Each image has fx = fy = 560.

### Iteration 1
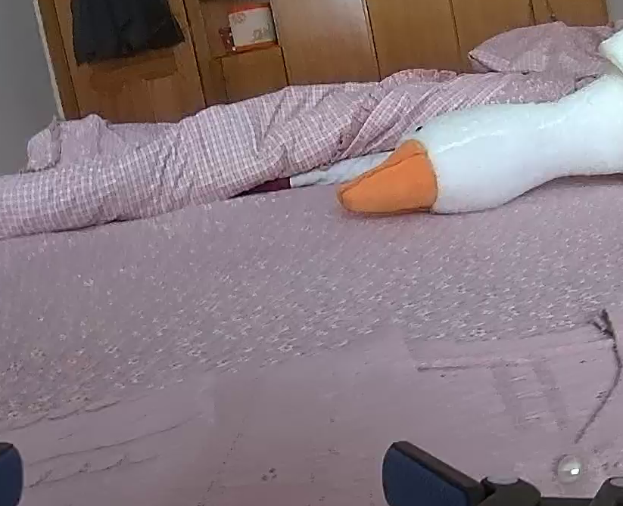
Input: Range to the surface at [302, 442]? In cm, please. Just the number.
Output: 30.5
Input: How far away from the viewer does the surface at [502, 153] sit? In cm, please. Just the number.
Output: 68.3
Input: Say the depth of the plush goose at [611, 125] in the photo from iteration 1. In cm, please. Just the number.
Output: 70.1
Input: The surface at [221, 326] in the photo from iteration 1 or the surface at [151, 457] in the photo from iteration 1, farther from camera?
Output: surface at [221, 326] in the photo from iteration 1

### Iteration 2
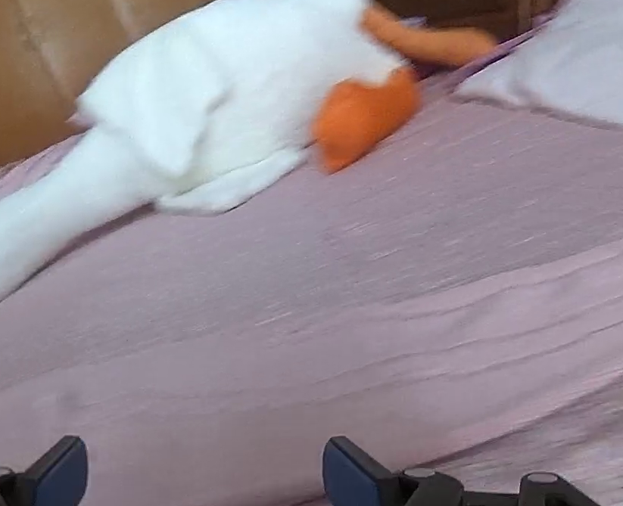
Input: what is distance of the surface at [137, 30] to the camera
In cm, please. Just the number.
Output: 242.7
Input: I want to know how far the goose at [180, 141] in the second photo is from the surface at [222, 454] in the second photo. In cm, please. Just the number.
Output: 55.4

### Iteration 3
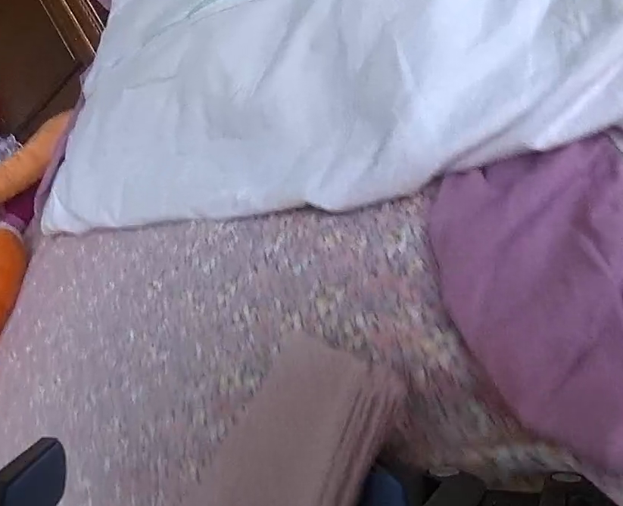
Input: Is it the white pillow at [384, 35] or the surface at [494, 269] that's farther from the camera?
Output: white pillow at [384, 35]
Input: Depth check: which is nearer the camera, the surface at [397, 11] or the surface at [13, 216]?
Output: surface at [397, 11]
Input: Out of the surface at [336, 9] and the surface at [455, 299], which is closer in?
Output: surface at [455, 299]
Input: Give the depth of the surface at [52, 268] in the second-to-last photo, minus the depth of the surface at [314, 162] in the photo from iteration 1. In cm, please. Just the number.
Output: -20.0

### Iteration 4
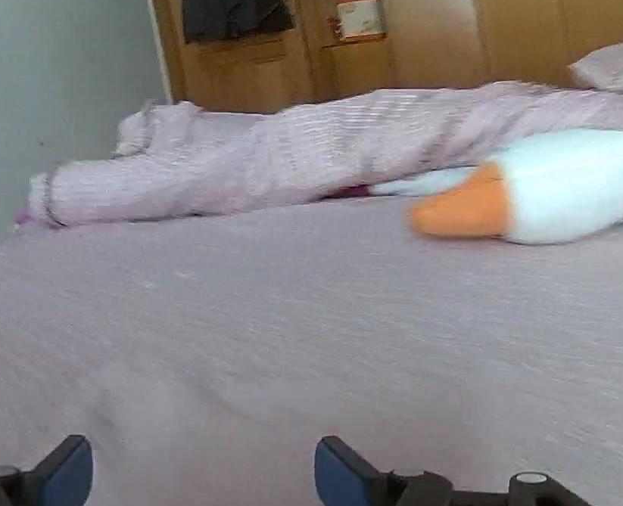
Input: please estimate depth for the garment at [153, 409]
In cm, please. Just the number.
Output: 38.7
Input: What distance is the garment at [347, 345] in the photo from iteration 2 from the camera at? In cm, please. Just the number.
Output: 32.5
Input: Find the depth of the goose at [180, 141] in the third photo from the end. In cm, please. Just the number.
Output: 73.7
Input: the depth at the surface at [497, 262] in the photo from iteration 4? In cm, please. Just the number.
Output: 59.1
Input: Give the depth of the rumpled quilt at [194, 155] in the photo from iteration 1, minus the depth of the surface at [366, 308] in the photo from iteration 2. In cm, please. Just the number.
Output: 53.9
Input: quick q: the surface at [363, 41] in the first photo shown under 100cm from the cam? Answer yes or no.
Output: No.
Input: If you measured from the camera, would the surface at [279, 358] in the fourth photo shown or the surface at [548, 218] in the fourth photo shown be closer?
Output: surface at [279, 358] in the fourth photo shown
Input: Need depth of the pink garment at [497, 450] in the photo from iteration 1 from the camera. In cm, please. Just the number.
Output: 27.5
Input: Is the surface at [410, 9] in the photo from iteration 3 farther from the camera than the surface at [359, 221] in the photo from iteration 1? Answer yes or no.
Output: No.
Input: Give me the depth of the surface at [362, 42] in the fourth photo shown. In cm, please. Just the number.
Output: 258.0
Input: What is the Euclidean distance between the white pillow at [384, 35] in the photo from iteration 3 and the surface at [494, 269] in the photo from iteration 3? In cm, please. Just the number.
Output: 11.1
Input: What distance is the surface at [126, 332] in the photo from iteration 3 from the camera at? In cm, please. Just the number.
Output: 30.3
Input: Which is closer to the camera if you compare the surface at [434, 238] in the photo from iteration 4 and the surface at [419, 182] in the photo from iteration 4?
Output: surface at [434, 238] in the photo from iteration 4
